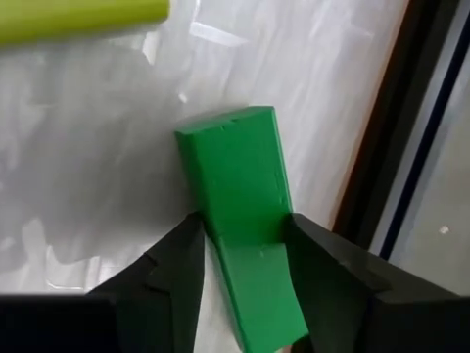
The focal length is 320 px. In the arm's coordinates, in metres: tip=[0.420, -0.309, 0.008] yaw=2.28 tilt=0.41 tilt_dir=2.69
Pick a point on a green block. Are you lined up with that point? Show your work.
Green block: at (233, 172)
Spot straight below the gripper: (238, 231)
Offset right in the image: about -0.008 m
Offset up in the image: about 0.023 m
Image right, in the arm's axes = (cos(yaw), sin(yaw)) = (cos(2.28), sin(2.28)) = (-0.651, 0.759)
Image up, in the arm's axes = (-sin(yaw), cos(yaw)) = (-0.759, -0.651)
Move = offset right * image right + offset up * image up = -0.008 * (-0.651, 0.759) + 0.023 * (-0.759, -0.651) = (-0.012, -0.021) m
New position = tip + move = (0.420, -0.309) + (-0.012, -0.021) = (0.408, -0.330) m
Length of the move = sqrt((-0.012)^2 + (-0.021)^2) = 0.024 m
Lined up (within 0.02 m)? 0.024 >= 0.02, so no
